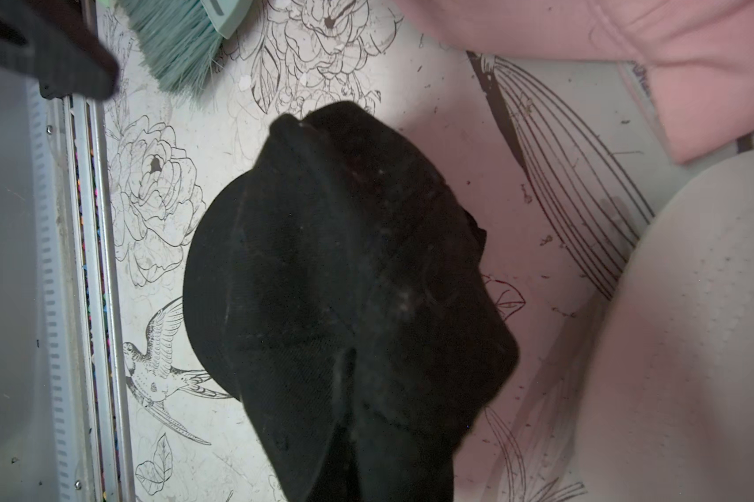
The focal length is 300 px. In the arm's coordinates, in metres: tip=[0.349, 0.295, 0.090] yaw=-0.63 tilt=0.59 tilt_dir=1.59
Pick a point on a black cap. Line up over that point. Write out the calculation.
Black cap: at (337, 402)
Spot straight below the gripper: (421, 327)
Error right in the image ~ -0.002 m
Error up in the image ~ 0.008 m (measured in the arm's xy plane; from this camera angle, the point appears below the landing spot)
Image right, in the arm's axes = (cos(yaw), sin(yaw)) = (cos(-0.63), sin(-0.63)) = (0.808, -0.589)
Image up, in the arm's axes = (-sin(yaw), cos(yaw)) = (0.589, 0.808)
Move = error right * image right + error up * image up = -0.002 * (0.808, -0.589) + 0.008 * (0.589, 0.808) = (0.003, 0.008) m
Target = tip + move = (0.349, 0.295) + (0.003, 0.008) = (0.352, 0.303) m
Distance to move = sqrt(0.003**2 + 0.008**2) = 0.009 m
Lined up already (within 0.02 m)? 0.009 < 0.02, so yes
